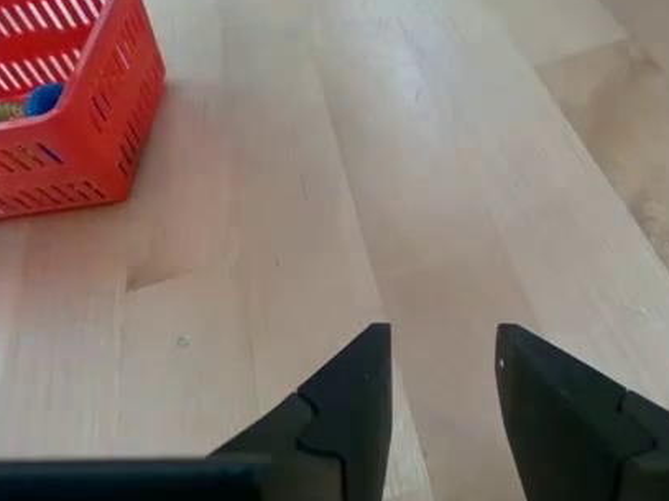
Question: Which is closest to the camera between the spot at pixel (x=132, y=55) and the spot at pixel (x=426, y=298)?
Answer: the spot at pixel (x=426, y=298)

Question: Find the distance between the spot at pixel (x=255, y=204) and the camera. [millimeters]
Answer: around 227mm

Question: Give me the range from the camera to the spot at pixel (x=13, y=441). [millimeters]
Answer: around 193mm

Question: What distance is the spot at pixel (x=50, y=307) from the camera at? [millimeters]
Answer: around 223mm

